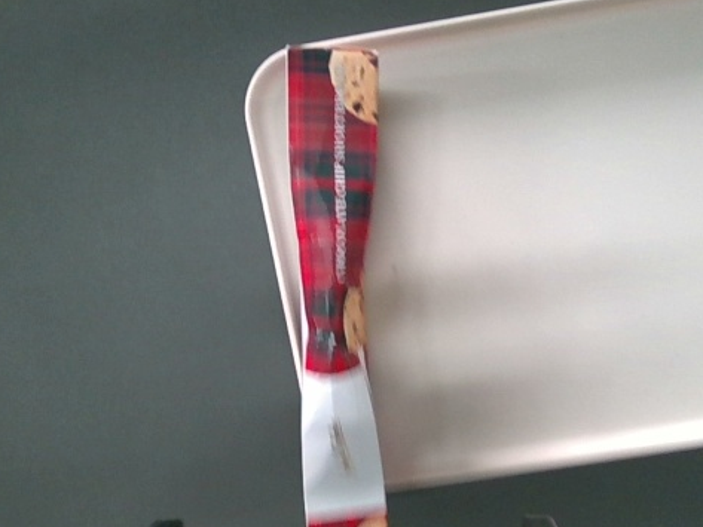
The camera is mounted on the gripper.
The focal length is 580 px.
Tell me how the hand must move, in its own frame, to be at the red cookie box near (335, 276). Tell me briefly.
Answer: Looks like 0.016 meters left, 0.059 meters up and 0.148 meters forward.
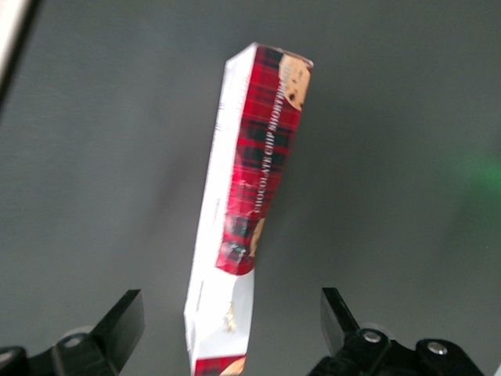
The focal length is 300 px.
Tell me how the hand must move, in its own frame, to be at the box near (250, 189). Tell me briefly.
Answer: Looks like 0.011 meters right, 0.046 meters up and 0.055 meters forward.
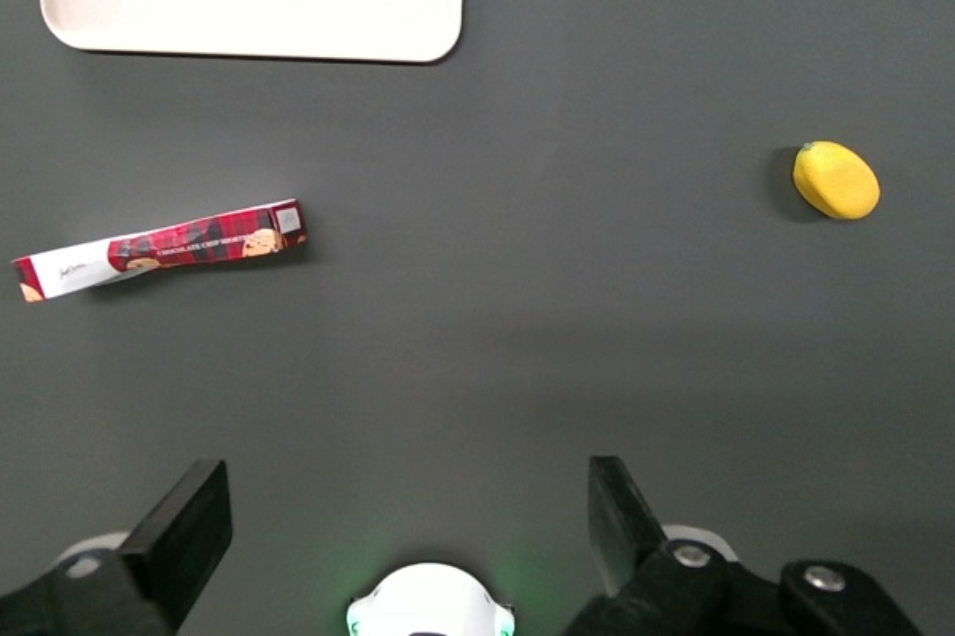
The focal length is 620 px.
Tell me how the hand must move, in its own frame, to be at the box near (161, 248). Tell me briefly.
Answer: Looks like 0.230 meters left, 0.004 meters up and 0.364 meters forward.
